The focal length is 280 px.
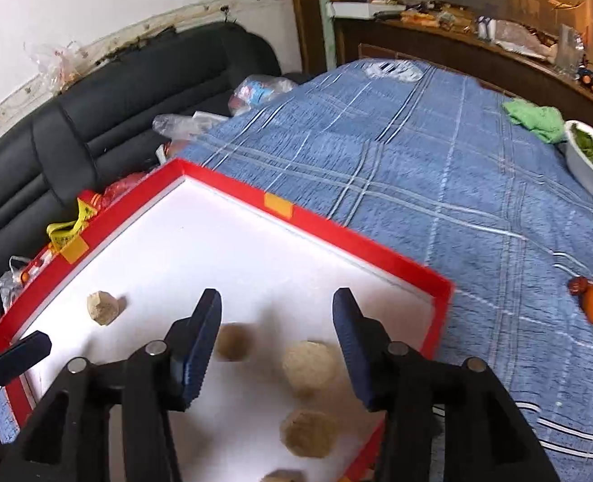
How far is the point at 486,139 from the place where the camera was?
0.919ft

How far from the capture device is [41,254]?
641 mm

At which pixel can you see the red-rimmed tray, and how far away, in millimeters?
[372, 247], 164 millimeters

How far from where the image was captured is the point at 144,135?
2.582ft

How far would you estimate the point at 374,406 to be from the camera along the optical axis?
2.68 inches

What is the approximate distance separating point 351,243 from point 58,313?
233mm

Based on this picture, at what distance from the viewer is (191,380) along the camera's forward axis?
0.07 meters

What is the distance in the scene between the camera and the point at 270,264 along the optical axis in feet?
0.60

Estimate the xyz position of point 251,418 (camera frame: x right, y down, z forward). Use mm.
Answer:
(-21, 93, 123)

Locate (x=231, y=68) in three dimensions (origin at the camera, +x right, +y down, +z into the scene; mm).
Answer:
(-240, -664, 903)

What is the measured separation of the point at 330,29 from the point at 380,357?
4.338ft

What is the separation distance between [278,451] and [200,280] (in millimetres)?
119

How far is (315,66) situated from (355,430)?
1358mm

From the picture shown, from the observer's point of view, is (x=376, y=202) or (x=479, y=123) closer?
(x=376, y=202)

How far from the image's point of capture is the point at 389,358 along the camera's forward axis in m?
0.08

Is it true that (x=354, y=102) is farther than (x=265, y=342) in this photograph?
Yes

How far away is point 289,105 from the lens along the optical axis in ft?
1.11

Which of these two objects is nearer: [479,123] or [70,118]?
[479,123]
